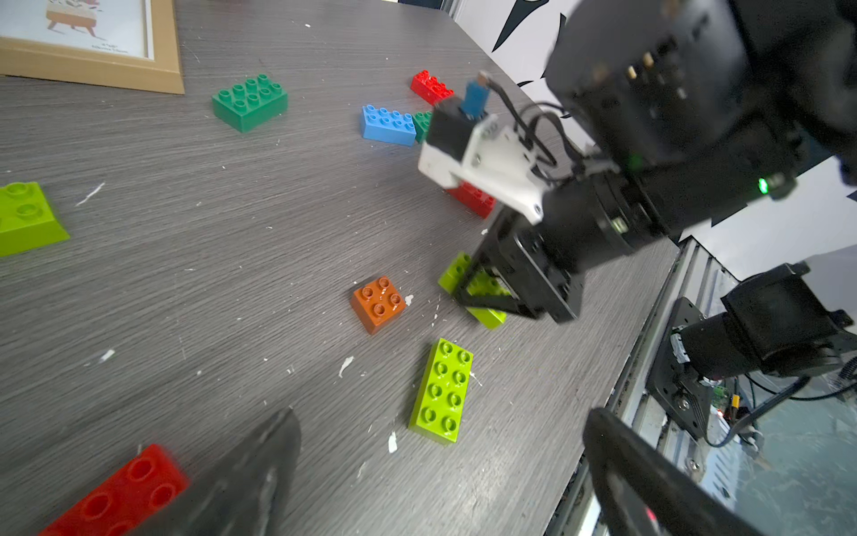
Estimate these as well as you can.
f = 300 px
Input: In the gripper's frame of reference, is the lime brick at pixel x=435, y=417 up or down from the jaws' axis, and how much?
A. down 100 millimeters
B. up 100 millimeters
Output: A.
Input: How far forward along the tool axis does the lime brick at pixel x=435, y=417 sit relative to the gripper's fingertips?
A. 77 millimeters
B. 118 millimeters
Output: A.
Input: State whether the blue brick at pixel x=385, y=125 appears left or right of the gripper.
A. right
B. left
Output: B.
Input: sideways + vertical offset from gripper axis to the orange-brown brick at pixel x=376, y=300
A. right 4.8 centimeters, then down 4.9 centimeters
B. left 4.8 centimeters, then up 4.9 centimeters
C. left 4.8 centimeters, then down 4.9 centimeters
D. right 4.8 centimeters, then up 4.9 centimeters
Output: C.
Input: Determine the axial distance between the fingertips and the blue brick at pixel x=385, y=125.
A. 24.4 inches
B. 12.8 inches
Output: B.
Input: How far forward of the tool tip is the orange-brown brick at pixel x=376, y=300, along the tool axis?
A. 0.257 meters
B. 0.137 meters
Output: B.
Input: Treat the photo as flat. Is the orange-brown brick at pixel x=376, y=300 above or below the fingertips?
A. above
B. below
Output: A.
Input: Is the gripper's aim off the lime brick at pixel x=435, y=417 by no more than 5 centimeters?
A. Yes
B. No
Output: B.
